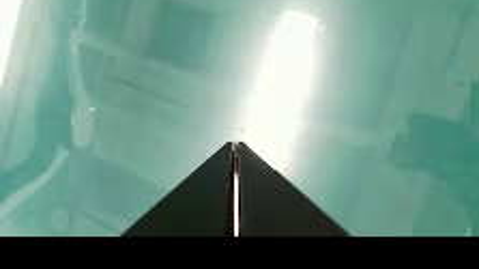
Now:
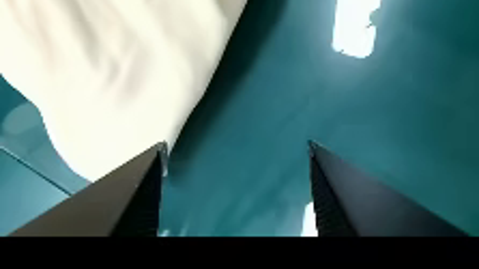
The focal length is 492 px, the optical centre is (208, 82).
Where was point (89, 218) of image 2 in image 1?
on the gripper
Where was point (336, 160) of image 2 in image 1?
on the gripper
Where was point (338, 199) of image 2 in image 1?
on the gripper
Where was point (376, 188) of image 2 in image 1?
on the gripper
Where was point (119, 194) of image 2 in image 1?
on the gripper
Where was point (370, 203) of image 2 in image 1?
on the gripper
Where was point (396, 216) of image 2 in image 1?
on the gripper
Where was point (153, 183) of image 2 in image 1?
on the gripper
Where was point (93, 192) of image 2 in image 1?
on the gripper
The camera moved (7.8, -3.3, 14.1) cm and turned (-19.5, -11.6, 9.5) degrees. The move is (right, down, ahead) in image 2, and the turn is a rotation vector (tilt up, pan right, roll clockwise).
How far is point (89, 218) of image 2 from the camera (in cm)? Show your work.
Match in image 1: it moves with the camera, so can't triangulate
Estimated depth ≈ 11.0 cm
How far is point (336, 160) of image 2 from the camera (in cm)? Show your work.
Match in image 1: it moves with the camera, so can't triangulate
Estimated depth ≈ 15.2 cm
